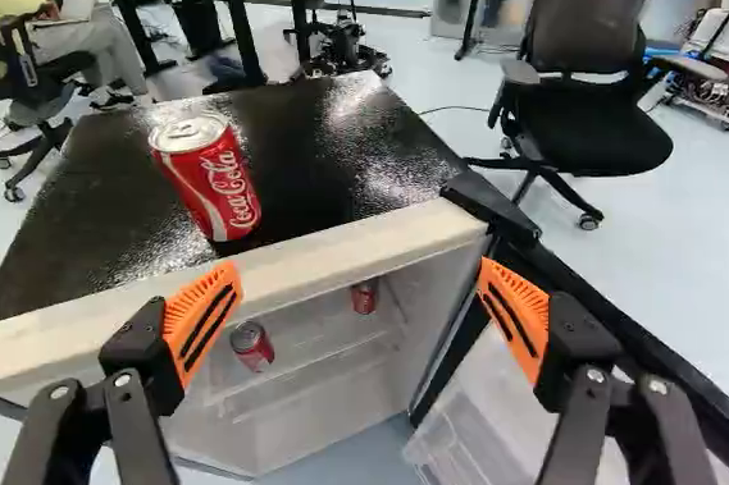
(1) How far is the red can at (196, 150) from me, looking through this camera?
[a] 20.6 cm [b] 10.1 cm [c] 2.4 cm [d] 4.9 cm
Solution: a
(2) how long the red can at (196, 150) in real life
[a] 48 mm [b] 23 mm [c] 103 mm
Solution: c
